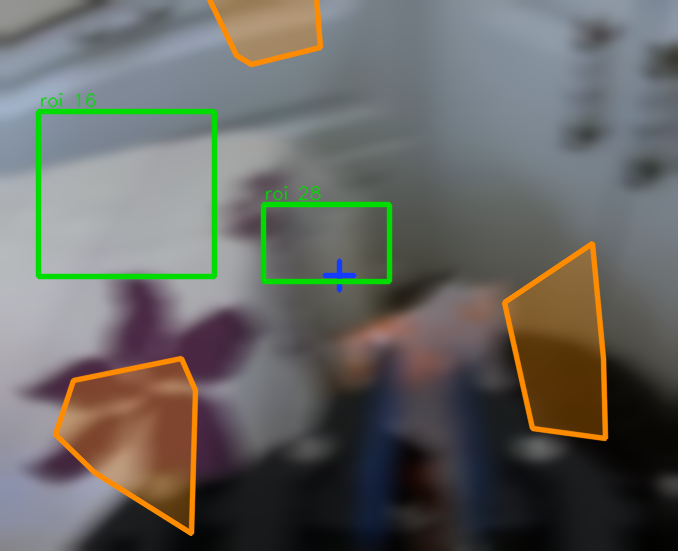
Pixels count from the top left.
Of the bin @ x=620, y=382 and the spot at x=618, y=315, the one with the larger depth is the spot at x=618, y=315.
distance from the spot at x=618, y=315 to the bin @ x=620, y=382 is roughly 0.094m
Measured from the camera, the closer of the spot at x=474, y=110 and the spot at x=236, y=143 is the spot at x=236, y=143.
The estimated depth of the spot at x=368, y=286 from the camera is 0.505m.
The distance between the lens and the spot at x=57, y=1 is 0.449m.
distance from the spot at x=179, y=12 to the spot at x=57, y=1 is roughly 0.169m
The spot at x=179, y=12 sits 0.519m from the camera.
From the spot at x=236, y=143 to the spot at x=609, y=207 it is 0.323m.
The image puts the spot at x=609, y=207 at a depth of 0.379m.
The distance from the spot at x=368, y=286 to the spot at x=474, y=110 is 0.275m.
